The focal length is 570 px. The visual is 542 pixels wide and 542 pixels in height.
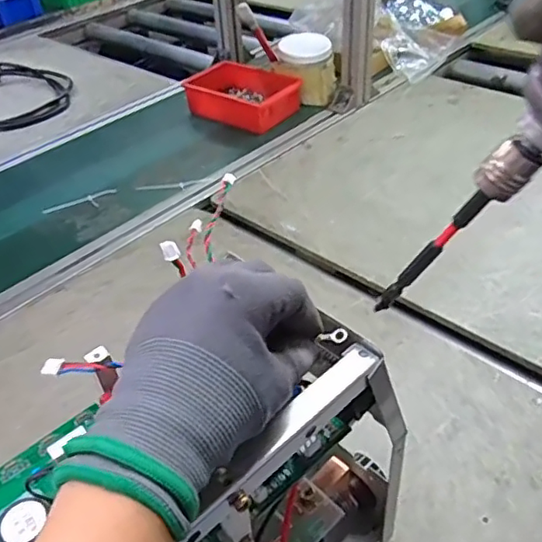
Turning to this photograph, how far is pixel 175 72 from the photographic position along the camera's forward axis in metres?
1.620

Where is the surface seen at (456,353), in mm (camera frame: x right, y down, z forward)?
(200, 89, 621)

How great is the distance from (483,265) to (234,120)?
1.875 feet

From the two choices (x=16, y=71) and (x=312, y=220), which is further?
(x=16, y=71)

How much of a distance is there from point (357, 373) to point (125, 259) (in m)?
0.527

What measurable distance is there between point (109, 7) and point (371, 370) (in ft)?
6.104

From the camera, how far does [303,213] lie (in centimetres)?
83.0

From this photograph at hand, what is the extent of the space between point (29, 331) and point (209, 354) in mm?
518

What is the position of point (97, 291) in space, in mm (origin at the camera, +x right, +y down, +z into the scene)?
(-222, 26, 730)

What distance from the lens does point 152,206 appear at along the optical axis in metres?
0.886

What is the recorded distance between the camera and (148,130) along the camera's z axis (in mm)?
1086

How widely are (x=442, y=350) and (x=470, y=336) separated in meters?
0.037

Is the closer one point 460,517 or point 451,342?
point 460,517

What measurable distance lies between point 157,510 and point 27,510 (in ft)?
0.309

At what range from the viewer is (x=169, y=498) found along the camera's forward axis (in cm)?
21.2

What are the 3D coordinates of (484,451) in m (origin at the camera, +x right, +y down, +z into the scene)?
(0.194, 0.164, 0.527)

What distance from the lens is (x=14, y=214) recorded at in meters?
0.879

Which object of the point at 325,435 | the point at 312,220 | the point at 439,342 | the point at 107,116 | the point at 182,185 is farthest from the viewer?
the point at 107,116

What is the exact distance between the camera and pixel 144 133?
3.541ft

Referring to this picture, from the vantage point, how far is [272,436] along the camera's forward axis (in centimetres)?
28.2

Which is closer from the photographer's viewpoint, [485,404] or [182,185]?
[485,404]

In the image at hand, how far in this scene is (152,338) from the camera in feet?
0.854

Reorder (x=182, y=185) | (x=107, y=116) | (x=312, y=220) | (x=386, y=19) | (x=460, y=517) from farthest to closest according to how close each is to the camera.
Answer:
(x=386, y=19) > (x=107, y=116) > (x=182, y=185) > (x=312, y=220) > (x=460, y=517)
